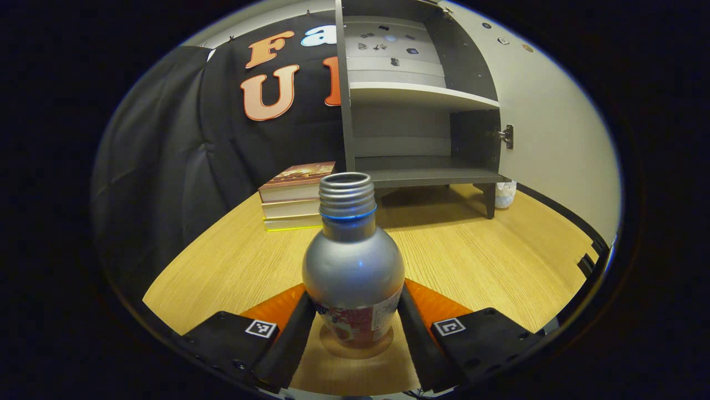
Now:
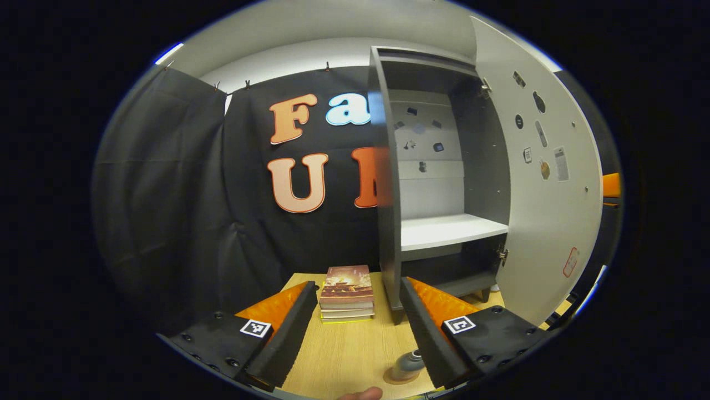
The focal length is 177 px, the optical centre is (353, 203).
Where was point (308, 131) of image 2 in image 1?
[282, 53]
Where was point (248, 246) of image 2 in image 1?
[217, 167]
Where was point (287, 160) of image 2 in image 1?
[259, 76]
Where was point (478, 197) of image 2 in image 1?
[461, 84]
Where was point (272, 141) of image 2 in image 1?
[246, 66]
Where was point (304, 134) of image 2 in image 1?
[278, 56]
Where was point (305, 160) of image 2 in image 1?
[276, 72]
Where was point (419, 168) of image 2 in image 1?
[391, 62]
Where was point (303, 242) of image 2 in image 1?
[270, 153]
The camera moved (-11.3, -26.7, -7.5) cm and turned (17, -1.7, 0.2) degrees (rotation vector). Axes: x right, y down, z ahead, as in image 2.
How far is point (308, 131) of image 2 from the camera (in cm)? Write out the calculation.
In image 1: (282, 53)
Lens distortion: too large to triangulate
Depth by eye ≈ 84.0 cm
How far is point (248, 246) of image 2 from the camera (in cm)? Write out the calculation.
In image 1: (217, 167)
Lens distortion: too large to triangulate
Depth by eye ≈ 85.3 cm
